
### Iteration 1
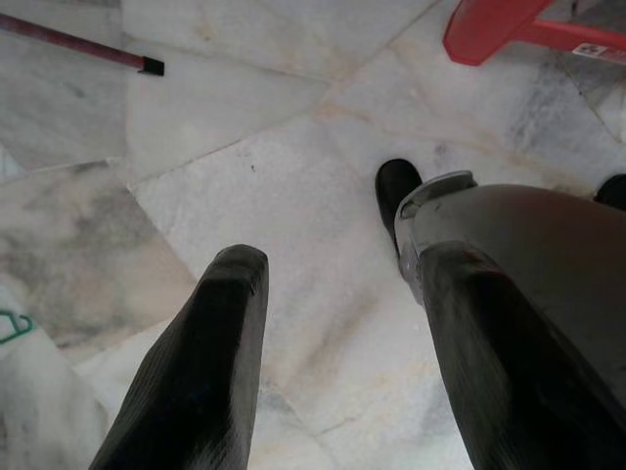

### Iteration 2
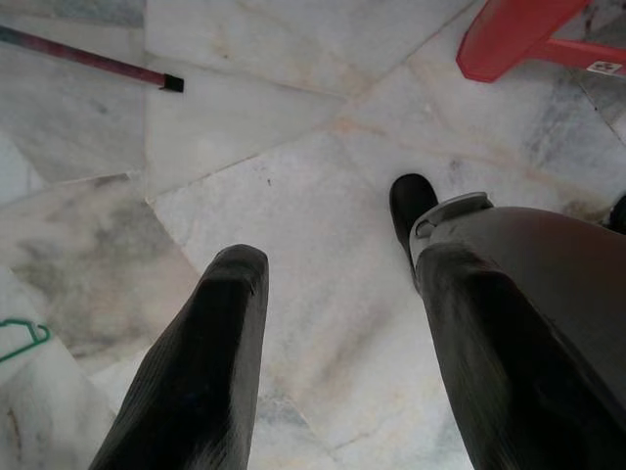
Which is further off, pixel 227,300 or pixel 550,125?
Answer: Pixel 550,125 is further away.
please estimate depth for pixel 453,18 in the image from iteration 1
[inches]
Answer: Approximately 21.5 in.
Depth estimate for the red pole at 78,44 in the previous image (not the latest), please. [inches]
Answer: 20.5 in from the camera.
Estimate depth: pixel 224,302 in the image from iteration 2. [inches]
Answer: Estimated at 2.7 in.
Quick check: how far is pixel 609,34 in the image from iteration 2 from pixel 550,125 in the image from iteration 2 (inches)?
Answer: Roughly 5.5 in.
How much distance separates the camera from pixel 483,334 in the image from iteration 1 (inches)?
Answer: Pixel 483,334 in the image from iteration 1 sits about 2.7 in away.
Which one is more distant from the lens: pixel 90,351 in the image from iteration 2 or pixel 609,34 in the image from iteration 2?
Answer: Pixel 90,351 in the image from iteration 2, by depth.
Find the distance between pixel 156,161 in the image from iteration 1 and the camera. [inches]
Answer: About 25.1 in from the camera.
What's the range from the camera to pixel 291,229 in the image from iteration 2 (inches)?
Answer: 25.3 in, roughly.
